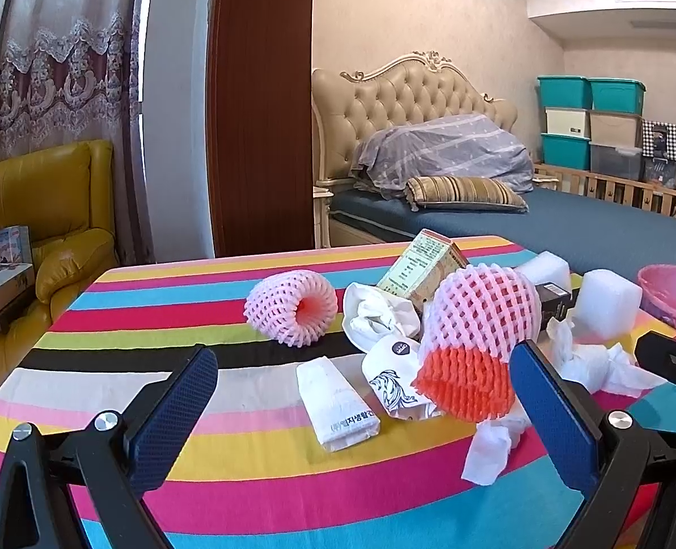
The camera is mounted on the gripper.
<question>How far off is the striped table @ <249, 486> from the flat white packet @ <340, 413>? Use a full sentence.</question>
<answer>Measured point to point, the flat white packet @ <340, 413> and the striped table @ <249, 486> are 8.5 cm apart.</answer>
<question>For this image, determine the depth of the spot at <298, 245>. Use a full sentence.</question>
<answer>Judging by eye, the spot at <298, 245> is 95.8 cm from the camera.</answer>
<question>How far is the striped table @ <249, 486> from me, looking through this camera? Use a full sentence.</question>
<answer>In this image, the depth of the striped table @ <249, 486> is roughly 19.8 cm.</answer>
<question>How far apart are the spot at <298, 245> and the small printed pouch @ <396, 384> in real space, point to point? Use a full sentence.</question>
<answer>The small printed pouch @ <396, 384> lies at a distance from the spot at <298, 245> of about 75.6 cm.</answer>
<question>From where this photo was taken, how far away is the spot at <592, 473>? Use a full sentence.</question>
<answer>In this image, the depth of the spot at <592, 473> is roughly 5.3 cm.</answer>
